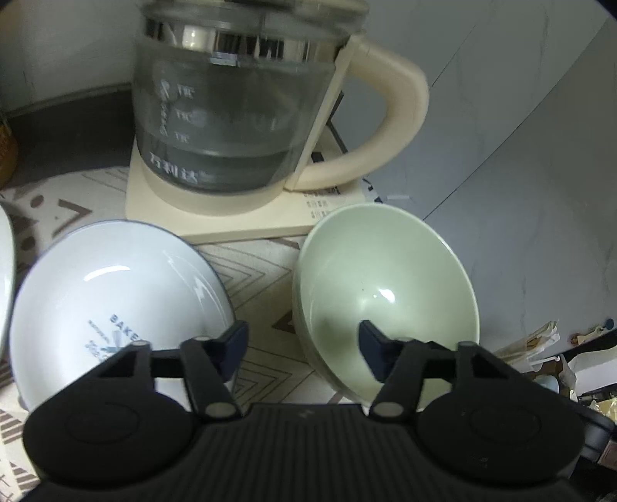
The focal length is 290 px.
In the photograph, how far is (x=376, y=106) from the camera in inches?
15.91

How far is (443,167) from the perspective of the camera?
0.647 meters

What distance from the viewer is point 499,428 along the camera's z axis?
45 millimetres

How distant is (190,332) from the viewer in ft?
0.613

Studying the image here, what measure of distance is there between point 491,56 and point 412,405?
0.554 meters

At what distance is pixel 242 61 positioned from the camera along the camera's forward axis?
11.5 centimetres

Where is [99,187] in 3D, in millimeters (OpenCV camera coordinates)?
(-191, -65, 213)

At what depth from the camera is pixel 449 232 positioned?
0.841 meters

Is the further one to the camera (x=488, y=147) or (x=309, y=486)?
(x=488, y=147)

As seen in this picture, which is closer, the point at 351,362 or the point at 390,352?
the point at 390,352

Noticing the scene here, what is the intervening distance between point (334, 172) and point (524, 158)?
670mm

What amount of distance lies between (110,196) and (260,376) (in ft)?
0.663

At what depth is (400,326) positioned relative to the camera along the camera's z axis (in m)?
0.239

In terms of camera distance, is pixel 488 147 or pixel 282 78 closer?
pixel 282 78

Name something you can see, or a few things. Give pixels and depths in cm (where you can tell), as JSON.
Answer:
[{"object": "pale green bowl", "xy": [390, 285], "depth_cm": 24.4}, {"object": "glass kettle", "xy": [239, 104]}]

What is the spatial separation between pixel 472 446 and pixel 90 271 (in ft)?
0.766

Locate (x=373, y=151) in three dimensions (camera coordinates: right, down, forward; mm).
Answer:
(49, -75, 192)

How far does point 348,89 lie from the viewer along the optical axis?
360 millimetres
